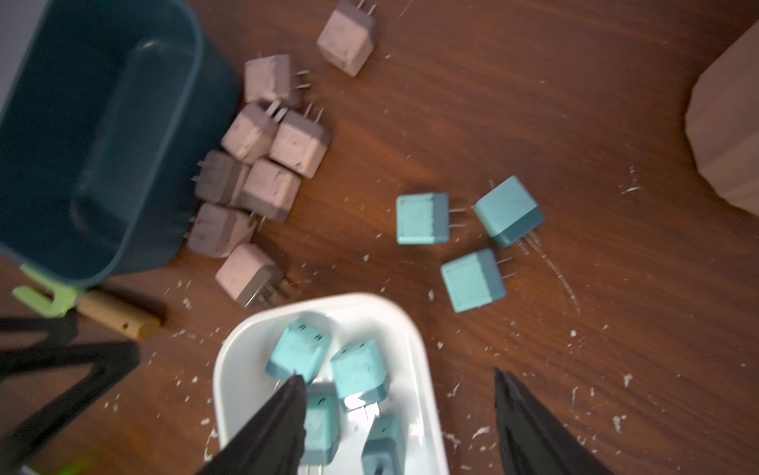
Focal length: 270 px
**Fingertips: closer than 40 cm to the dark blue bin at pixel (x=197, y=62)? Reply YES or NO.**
YES

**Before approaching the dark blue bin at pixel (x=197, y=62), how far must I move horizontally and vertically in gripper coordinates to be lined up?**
15.5 cm left, then 11.1 cm up

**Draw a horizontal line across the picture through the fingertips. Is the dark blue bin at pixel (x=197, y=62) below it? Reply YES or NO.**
NO

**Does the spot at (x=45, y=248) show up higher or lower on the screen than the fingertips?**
higher

